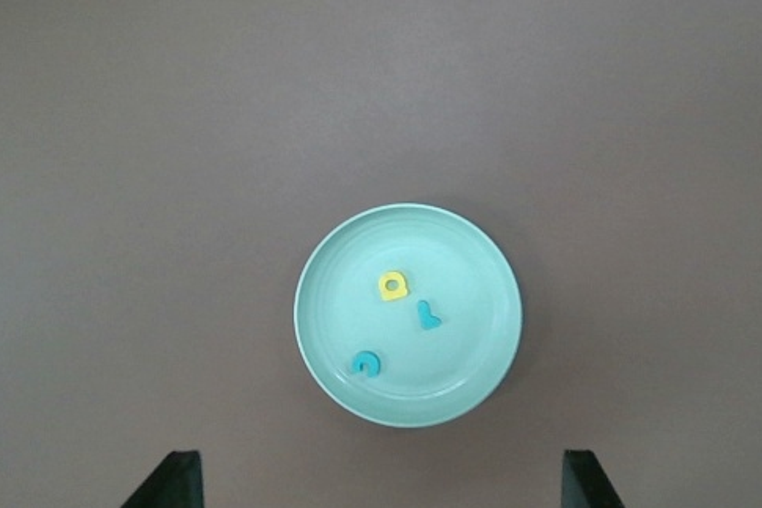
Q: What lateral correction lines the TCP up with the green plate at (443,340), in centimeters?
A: 2.8 centimeters to the right
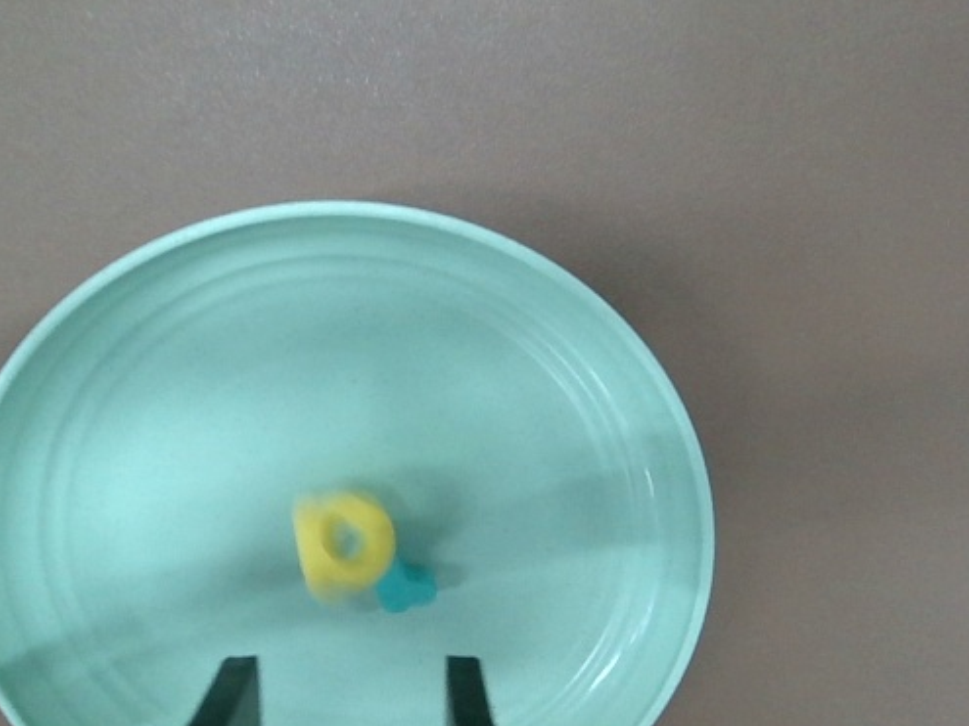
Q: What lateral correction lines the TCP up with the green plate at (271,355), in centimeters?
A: 2.3 centimeters to the left
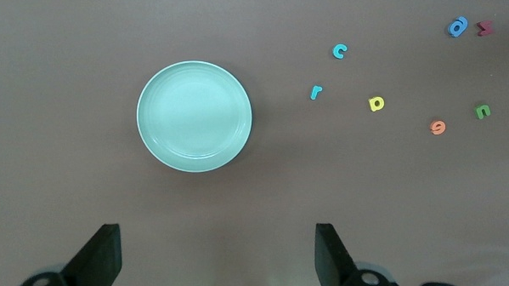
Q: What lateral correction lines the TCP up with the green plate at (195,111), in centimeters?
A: 7.0 centimeters to the left
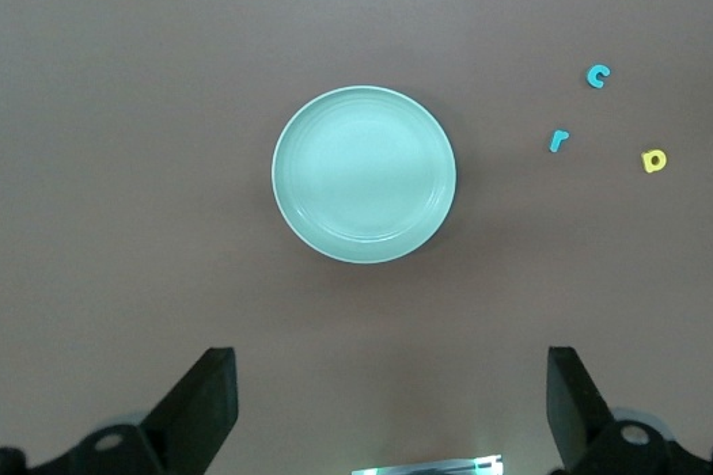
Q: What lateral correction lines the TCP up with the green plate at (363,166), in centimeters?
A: 6.1 centimeters to the left
